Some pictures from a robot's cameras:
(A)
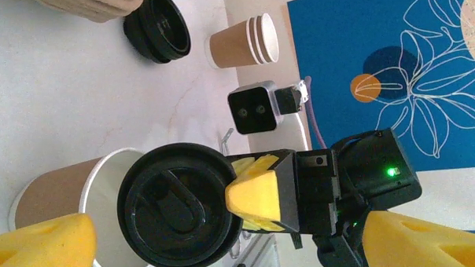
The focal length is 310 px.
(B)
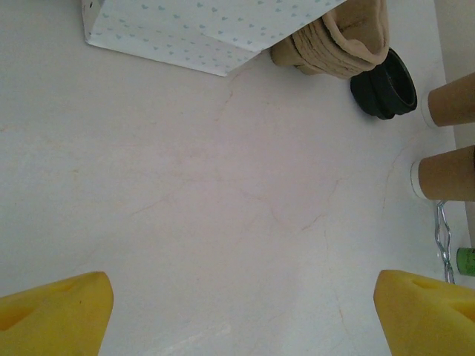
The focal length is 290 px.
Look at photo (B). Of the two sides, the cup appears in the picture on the right.
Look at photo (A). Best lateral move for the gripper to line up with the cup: left.
